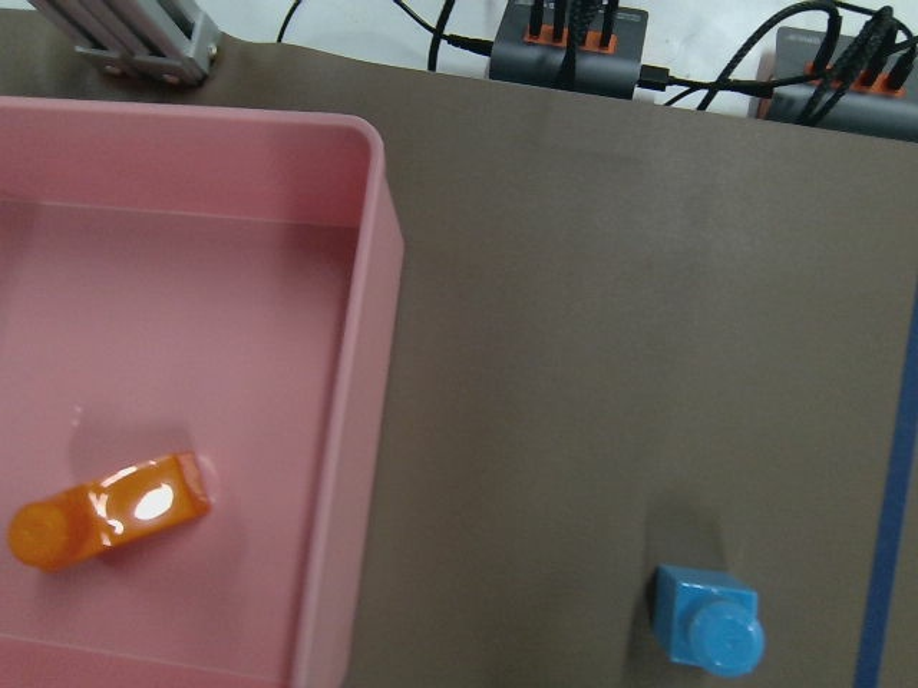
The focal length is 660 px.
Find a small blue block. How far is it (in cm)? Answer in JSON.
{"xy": [706, 624], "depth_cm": 24.7}
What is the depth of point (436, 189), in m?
0.336
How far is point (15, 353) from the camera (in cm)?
34.2
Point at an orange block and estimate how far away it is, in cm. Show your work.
Location: (154, 495)
Opposite edges: (94, 481), (118, 545)
Apparent size = sqrt((118 - 94)**2 + (545 - 481)**2) = 68 px
True size ~ 3.1 cm
Depth = focal length * true size / apparent size = 660 * 3.1 / 68 = 30.1 cm
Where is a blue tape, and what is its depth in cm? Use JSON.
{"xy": [868, 637], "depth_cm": 28.9}
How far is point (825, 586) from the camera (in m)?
0.294
